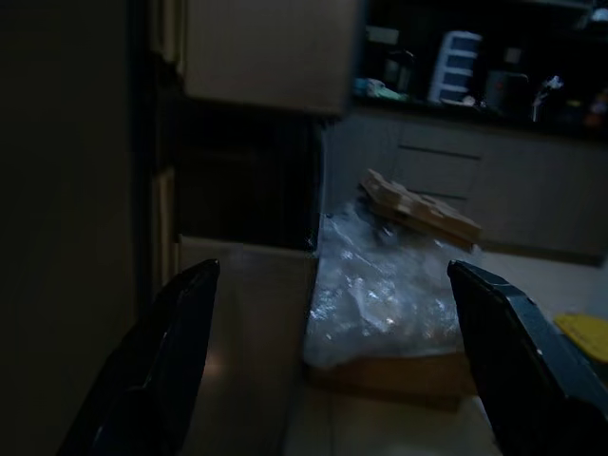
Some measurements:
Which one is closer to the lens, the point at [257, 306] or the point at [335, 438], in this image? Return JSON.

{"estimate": "point at [257, 306]"}

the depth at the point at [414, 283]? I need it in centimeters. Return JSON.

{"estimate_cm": 98.9}

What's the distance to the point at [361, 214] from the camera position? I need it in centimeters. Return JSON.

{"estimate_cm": 110.9}

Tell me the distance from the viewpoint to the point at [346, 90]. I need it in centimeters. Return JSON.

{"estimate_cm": 11.6}

